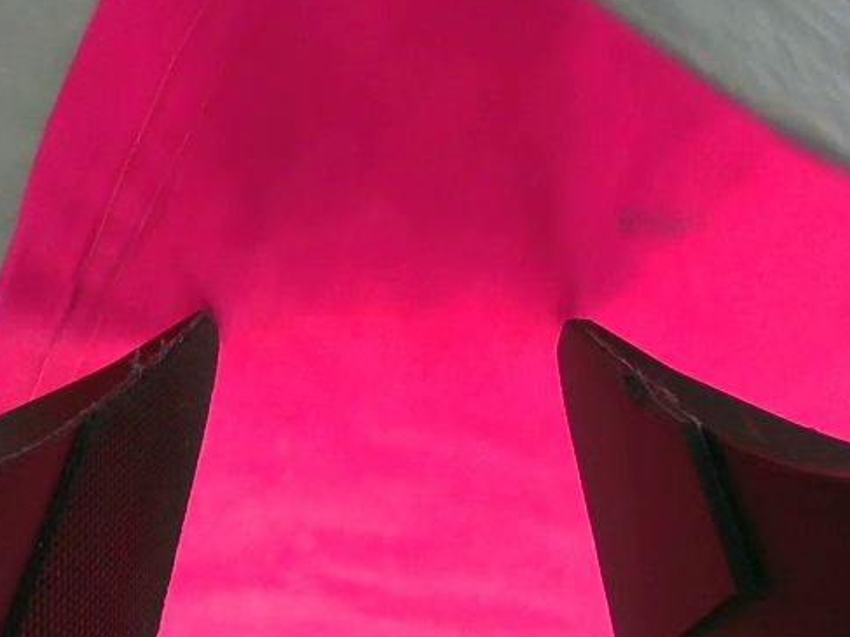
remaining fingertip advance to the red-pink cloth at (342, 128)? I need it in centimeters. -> Approx. 1.7 centimeters.
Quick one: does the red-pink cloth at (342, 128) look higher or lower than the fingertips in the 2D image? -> Higher.
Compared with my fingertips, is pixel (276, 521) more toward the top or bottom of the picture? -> Bottom.
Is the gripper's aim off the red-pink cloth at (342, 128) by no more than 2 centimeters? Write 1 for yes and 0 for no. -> 0
